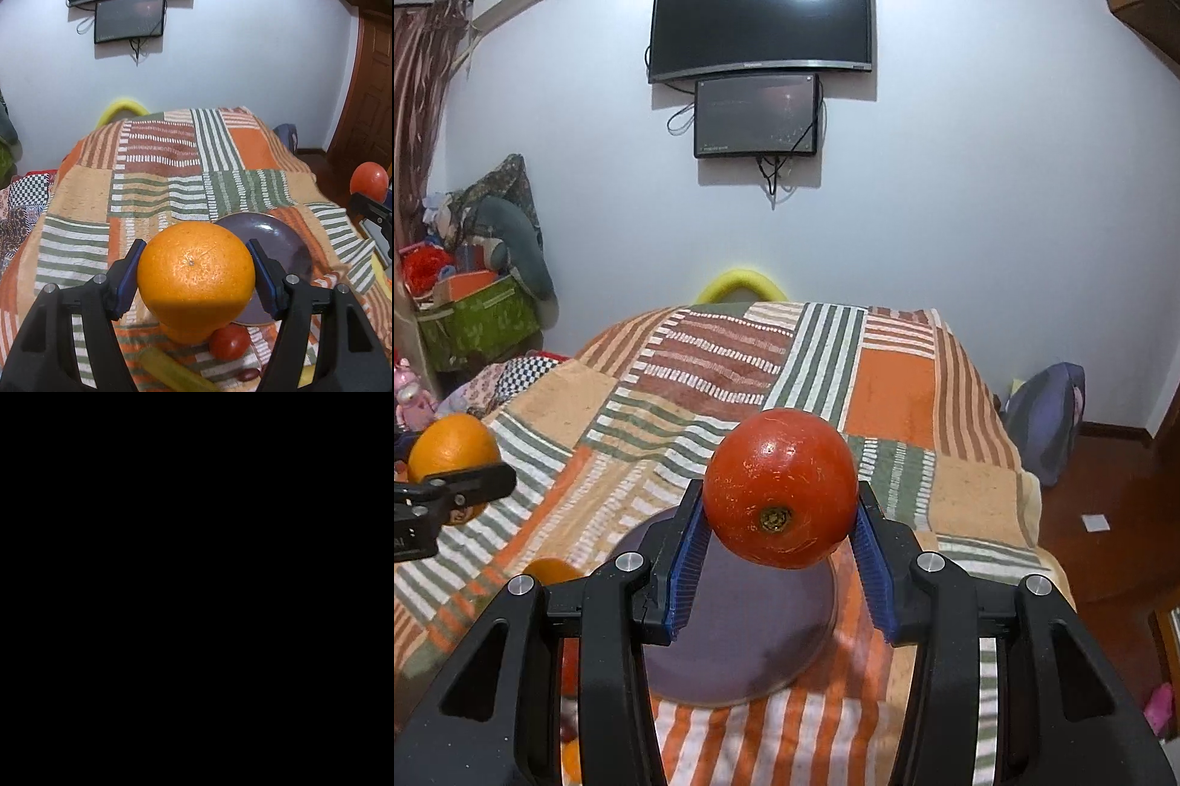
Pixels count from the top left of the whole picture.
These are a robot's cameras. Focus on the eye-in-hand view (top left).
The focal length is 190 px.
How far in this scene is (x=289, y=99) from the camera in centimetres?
129.0

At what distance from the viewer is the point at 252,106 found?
1272 millimetres

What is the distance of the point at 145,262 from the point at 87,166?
0.335 meters

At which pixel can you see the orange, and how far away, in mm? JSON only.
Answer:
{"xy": [196, 279], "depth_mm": 77}

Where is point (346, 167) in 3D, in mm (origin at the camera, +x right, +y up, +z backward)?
(1649, 311, -1535)

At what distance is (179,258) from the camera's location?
3.27 inches

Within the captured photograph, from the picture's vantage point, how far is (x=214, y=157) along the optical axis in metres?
0.449

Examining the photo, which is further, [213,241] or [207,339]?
[207,339]

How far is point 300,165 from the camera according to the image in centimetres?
50.2

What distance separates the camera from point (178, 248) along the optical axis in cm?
8.7

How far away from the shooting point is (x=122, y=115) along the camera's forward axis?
103.3cm

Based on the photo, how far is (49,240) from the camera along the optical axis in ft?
0.733

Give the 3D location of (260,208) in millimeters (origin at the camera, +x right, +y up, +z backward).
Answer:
(140, -29, -386)

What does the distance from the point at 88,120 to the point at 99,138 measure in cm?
85.4

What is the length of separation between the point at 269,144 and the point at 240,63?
89.8 centimetres

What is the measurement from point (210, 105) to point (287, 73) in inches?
28.40

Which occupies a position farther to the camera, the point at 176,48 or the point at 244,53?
the point at 244,53

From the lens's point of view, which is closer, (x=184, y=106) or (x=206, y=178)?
(x=206, y=178)
